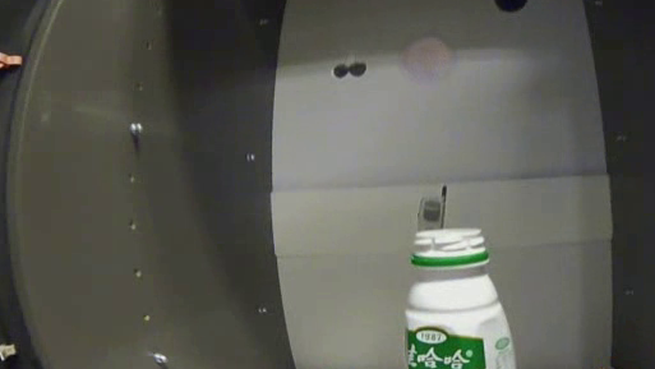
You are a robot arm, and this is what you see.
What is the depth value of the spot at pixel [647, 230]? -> 235 mm
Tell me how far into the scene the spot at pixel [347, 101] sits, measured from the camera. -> 407 mm
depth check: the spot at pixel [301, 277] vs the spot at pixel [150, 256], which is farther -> the spot at pixel [301, 277]
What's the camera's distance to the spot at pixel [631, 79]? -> 249 mm
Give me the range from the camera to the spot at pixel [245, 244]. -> 372 mm
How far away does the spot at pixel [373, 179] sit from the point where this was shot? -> 390 mm
